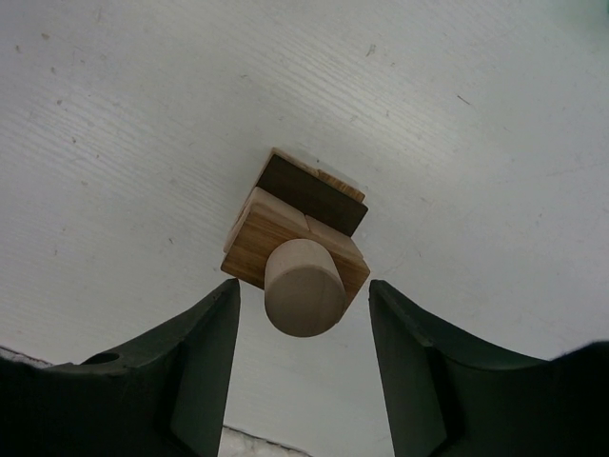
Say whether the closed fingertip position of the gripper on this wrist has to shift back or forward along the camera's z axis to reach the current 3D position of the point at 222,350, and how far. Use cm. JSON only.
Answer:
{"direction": "back", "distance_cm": 3.2}

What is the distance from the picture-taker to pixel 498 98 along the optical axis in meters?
0.221

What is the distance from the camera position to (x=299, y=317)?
137 millimetres

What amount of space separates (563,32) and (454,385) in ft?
0.781

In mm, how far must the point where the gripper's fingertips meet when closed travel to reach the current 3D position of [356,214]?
66

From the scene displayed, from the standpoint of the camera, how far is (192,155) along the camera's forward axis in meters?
0.213

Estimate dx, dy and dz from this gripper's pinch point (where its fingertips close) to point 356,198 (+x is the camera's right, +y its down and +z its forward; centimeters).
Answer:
(2.7, -3.8, 6.5)

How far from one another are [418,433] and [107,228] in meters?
0.203

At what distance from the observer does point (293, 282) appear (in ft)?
0.441

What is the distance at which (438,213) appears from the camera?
0.239m

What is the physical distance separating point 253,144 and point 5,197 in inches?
5.62

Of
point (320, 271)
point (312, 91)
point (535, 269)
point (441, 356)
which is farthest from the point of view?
point (535, 269)

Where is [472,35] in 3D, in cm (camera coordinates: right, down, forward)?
(9.0, -11.2, 20.9)

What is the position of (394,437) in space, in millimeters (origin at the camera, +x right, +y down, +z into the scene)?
(25, 62, 113)

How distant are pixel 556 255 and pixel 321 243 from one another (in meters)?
0.188

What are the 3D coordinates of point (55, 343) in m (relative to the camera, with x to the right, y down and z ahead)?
(-0.164, 0.070, 0.237)

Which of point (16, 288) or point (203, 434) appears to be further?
point (16, 288)

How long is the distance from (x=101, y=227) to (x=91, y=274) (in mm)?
32

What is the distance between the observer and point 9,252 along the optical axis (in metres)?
0.218

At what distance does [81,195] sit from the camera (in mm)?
213

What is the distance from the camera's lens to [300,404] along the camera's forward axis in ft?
0.883

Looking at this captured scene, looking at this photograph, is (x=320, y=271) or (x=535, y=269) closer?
(x=320, y=271)

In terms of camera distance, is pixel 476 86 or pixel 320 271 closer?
pixel 320 271

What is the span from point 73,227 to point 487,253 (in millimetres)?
261

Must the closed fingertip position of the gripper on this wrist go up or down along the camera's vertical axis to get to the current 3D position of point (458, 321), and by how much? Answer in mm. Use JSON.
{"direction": "down", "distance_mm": 44}

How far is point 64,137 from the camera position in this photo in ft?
0.664

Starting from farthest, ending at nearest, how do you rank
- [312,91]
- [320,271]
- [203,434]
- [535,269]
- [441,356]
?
[535,269], [312,91], [320,271], [203,434], [441,356]
